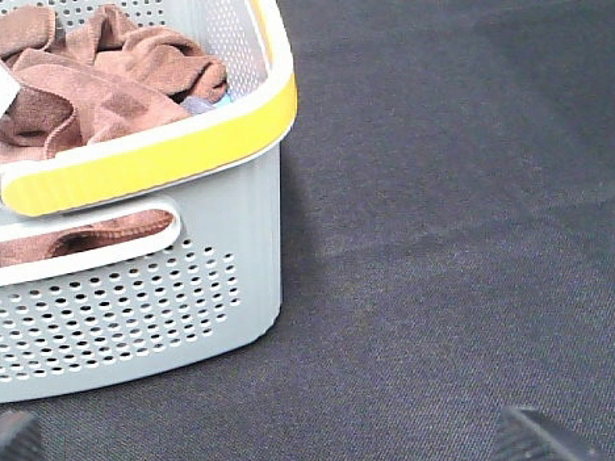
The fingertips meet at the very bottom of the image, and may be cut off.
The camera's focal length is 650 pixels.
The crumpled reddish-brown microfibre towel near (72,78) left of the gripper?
Yep.
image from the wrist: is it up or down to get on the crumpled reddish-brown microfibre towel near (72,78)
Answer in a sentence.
To face the crumpled reddish-brown microfibre towel near (72,78) head-on, the arm should shift in its camera frame up.
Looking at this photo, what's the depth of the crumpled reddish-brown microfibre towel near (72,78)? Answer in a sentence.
The photo places the crumpled reddish-brown microfibre towel near (72,78) at a depth of 49.7 centimetres.
